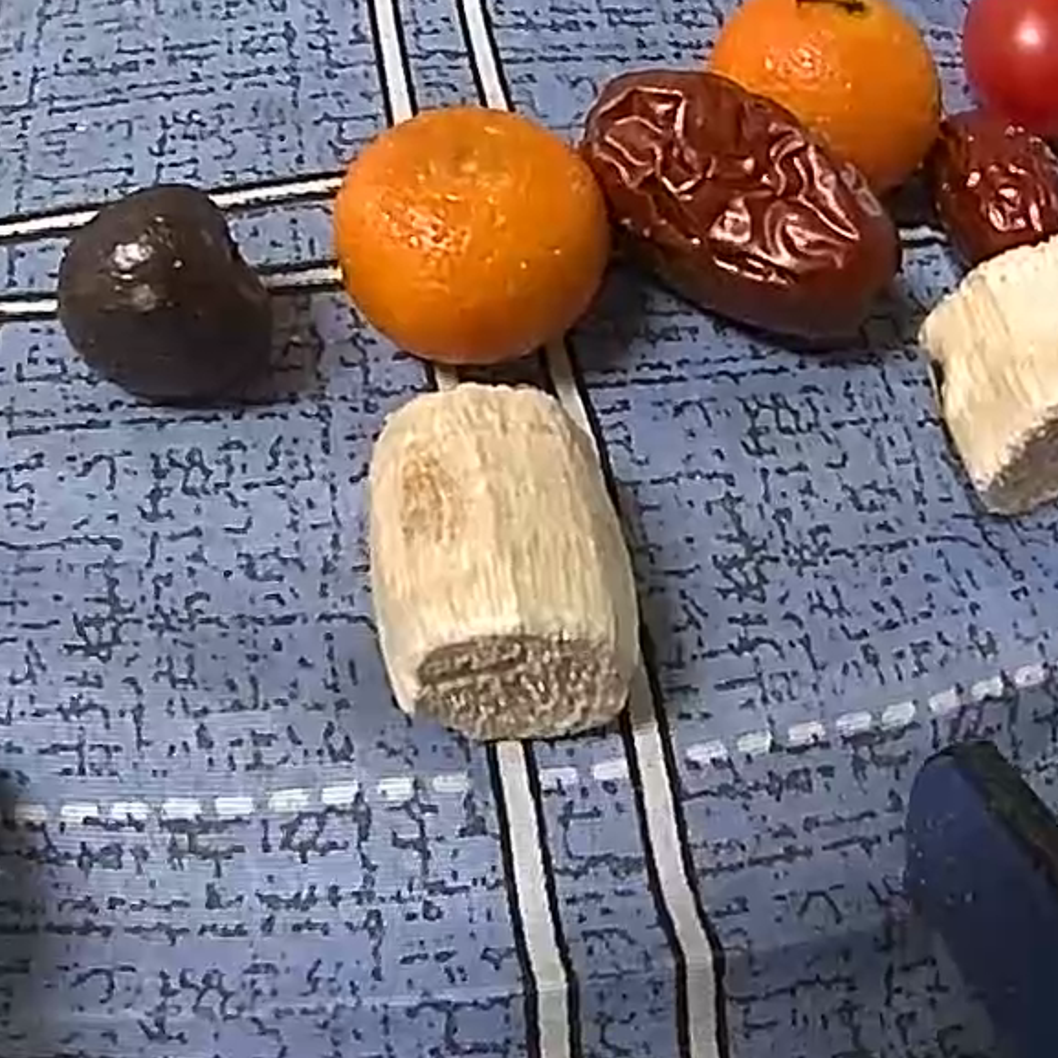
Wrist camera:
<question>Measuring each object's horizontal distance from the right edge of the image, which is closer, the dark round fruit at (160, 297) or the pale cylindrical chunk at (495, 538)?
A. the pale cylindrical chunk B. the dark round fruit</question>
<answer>A</answer>
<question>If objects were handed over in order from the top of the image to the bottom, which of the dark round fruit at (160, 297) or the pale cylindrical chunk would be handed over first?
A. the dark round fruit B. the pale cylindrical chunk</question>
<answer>A</answer>
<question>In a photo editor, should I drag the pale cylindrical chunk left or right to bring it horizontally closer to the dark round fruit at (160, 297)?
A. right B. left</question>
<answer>B</answer>
